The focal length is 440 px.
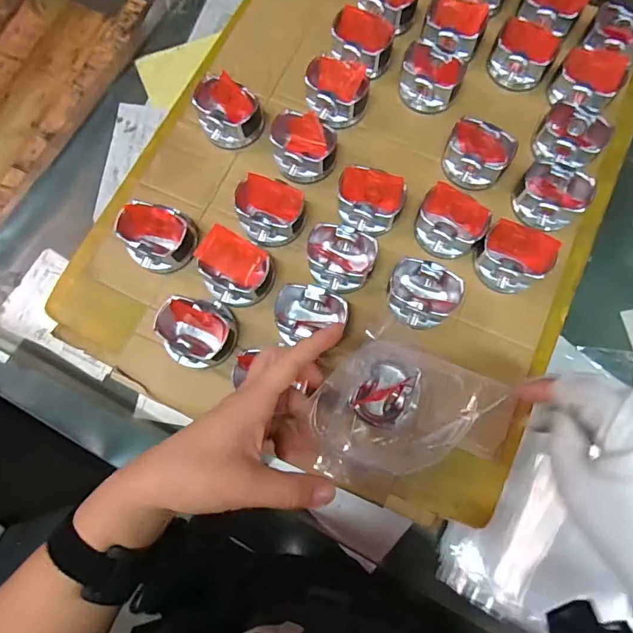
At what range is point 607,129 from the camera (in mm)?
457

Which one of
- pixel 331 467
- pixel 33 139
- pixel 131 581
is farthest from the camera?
pixel 33 139

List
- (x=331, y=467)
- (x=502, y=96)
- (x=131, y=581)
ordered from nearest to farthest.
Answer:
1. (x=131, y=581)
2. (x=331, y=467)
3. (x=502, y=96)

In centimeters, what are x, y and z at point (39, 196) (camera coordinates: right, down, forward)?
(-34.0, -14.7, 55.1)

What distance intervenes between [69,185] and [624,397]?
2.035ft

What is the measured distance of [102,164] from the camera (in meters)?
0.586

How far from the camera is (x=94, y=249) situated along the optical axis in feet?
1.611

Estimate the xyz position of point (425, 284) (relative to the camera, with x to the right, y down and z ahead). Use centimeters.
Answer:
(11.3, -3.2, 44.6)

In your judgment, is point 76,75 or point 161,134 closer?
point 161,134

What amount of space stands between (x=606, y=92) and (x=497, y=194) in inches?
6.22

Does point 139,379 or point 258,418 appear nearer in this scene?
point 258,418

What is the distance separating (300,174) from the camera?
479 millimetres

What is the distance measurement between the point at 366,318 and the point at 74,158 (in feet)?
1.423

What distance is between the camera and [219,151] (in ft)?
1.668

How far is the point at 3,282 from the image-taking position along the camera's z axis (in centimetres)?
53.8

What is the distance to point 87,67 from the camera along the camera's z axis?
4.271 ft

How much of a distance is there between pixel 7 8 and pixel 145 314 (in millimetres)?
1388

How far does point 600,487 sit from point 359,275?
27.0 centimetres

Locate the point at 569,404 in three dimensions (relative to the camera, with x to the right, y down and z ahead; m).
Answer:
(0.143, 0.050, 0.239)

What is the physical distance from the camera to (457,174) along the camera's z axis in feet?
1.578

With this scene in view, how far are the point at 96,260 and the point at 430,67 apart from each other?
434 millimetres

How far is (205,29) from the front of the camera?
61.9cm
